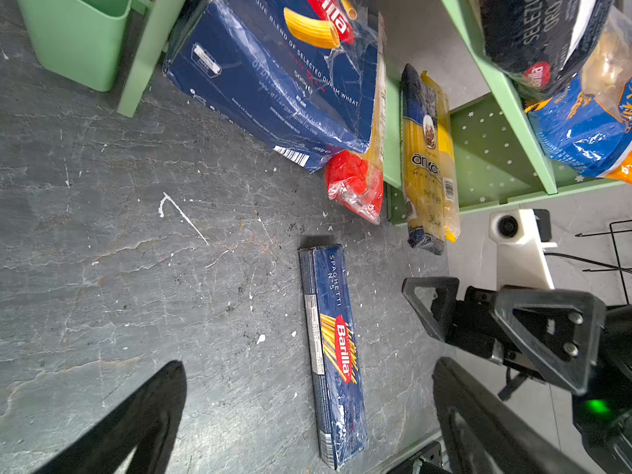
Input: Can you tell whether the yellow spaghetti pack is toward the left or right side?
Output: right
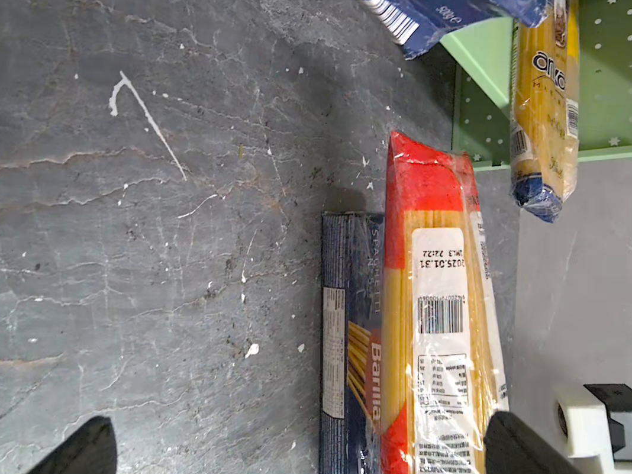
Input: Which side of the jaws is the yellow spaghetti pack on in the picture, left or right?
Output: right
